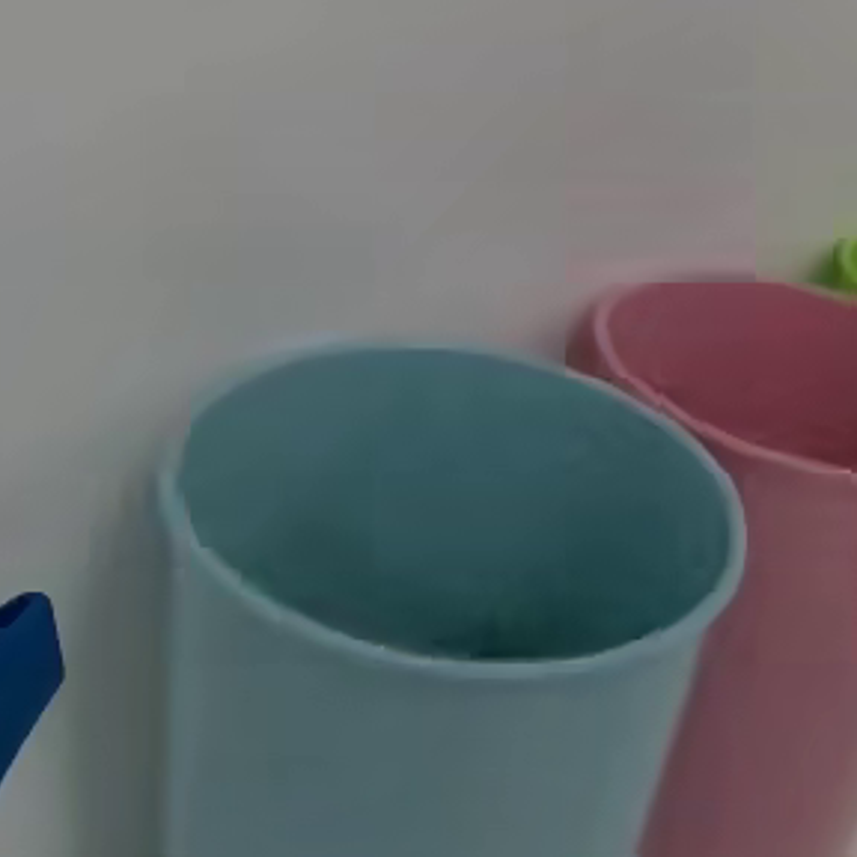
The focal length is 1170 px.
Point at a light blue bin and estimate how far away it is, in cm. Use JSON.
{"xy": [427, 688], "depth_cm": 26.6}
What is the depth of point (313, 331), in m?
0.395
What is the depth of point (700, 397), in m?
0.520
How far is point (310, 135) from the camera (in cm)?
36.6
